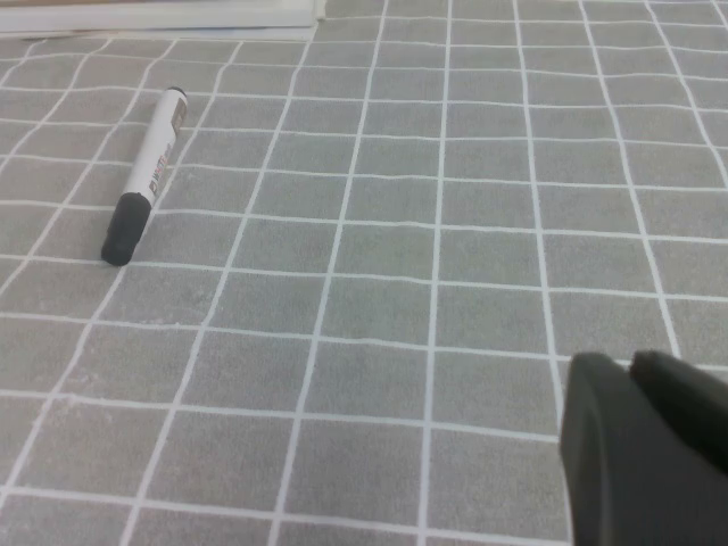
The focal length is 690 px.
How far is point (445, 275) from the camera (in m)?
0.31
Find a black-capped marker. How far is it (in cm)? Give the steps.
Pixel: (146, 176)
Edge pixels: (131, 170), (159, 182)
Apparent span = sqrt((159 - 131)**2 + (182 - 170)**2) = 30 px
Real span ~ 1.5 cm
Depth = focal length * real span / apparent span = 690 * 1.5 / 30 = 34.5 cm
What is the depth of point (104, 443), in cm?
25.3
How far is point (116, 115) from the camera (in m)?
0.42
